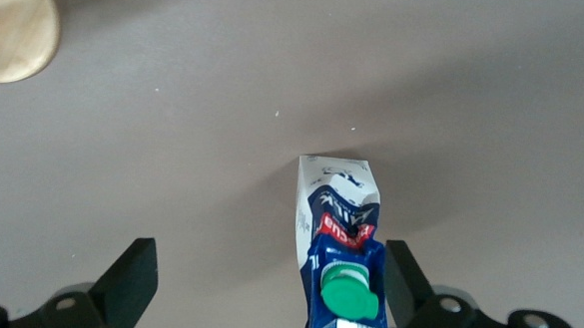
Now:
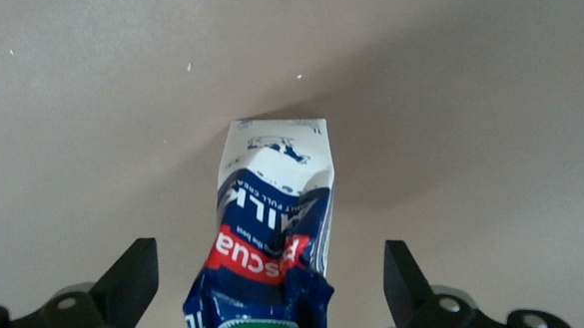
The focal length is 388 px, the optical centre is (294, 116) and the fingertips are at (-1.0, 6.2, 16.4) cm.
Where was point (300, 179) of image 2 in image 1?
[359, 197]
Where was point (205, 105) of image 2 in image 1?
[283, 141]
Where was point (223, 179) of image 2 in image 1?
[311, 190]
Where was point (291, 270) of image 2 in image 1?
[367, 240]
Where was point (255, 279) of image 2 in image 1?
[344, 244]
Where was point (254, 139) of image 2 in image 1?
[325, 168]
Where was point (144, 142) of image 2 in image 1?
[235, 162]
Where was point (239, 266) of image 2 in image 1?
[336, 236]
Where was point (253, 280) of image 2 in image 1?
[344, 245]
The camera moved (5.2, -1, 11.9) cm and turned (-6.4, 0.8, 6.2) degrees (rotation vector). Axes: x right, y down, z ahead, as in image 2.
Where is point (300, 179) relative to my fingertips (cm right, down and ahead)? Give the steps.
In image 1: (359, 197)
Lens distortion: small
With the camera's turn undone = (359, 197) rotated by (6.4, -0.8, -6.2) degrees = (358, 146)
Parallax in x = 358 - 300 = 58 px
Pixels from centre = 358 - 294 = 64 px
Depth = (focal length * move right - pixels from centre * move ahead) / parallax = (388 * 5.2 - 64 * 11.9) / 58 = (2017.6 - 761.6) / 58 = 1256 / 58 = 21.7 cm
Right of the camera = (x - centre x) * depth / focal length = (300 - 294) * 21.7 / 388 = 0.3 cm
Down from the camera = (y - centre y) * depth / focal length = (179 - 116) * 21.7 / 388 = 3.5 cm
From the fingertips = (right, down, depth) - fingertips = (0.3, 3.5, 21.7) - (-1.0, 6.2, 16.4) = (1.3, -2.7, 5.3) cm
Would closing now pinch that exact spot? no
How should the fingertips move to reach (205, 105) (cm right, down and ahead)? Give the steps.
In image 1: (283, 141)
Lens distortion: small
With the camera's turn undone = (283, 141) rotated by (6.4, -0.8, -6.2) degrees = (278, 99)
Parallax in x = 278 - 205 = 73 px
Pixels from centre = 278 - 294 = -16 px
Depth = (focal length * move right - pixels from centre * move ahead) / parallax = (388 * 5.2 - (-16) * 11.9) / 73 = (2017.6 - (-190.4)) / 73 = 2208 / 73 = 30.2 cm
Right of the camera = (x - centre x) * depth / focal length = (205 - 294) * 30.2 / 388 = -6.9 cm
Down from the camera = (y - centre y) * depth / focal length = (105 - 116) * 30.2 / 388 = -0.9 cm
From the fingertips = (right, down, depth) - fingertips = (-6.9, -0.9, 30.2) - (-1.0, 6.2, 16.4) = (-5.9, -7.1, 13.8) cm
Would closing now pinch that exact spot? no
